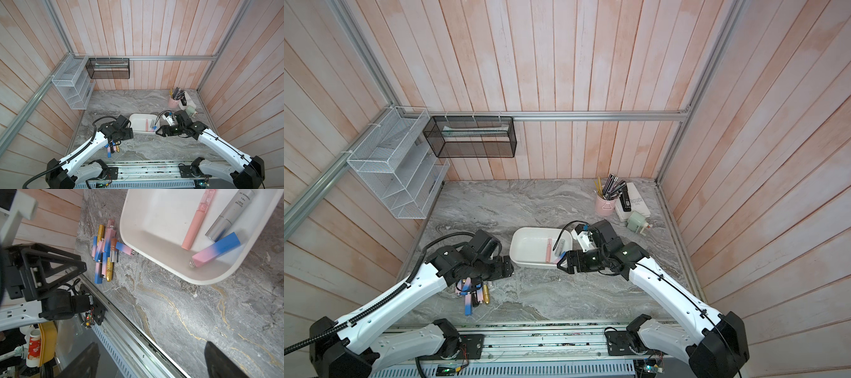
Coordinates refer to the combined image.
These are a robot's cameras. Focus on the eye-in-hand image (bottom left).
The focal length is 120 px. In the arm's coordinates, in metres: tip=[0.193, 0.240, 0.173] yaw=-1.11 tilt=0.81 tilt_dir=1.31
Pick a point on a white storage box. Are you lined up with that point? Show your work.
White storage box: pixel (164, 210)
Going straight down, the gripper lands at: (208, 312)
Offset right in the picture: about -0.092 m
Offset up in the picture: about 0.206 m
Picture right, in the arm's axes = (cos(yaw), sin(yaw)) = (cos(-1.11), sin(-1.11)) = (0.445, -0.896)
Picture up, in the arm's axes = (-sin(yaw), cos(yaw)) = (0.896, 0.445)
Move = offset right * picture right + offset up * picture up = -0.092 * (0.445, -0.896) + 0.206 * (0.896, 0.445) = (0.144, 0.174) m
Target = tip + move = (0.193, 0.240) + (0.144, 0.174) = (0.337, 0.414) m
Distance to move = sqrt(0.144^2 + 0.174^2) = 0.226 m
Lined up (within 0.02 m)? 0.226 >= 0.02, so no
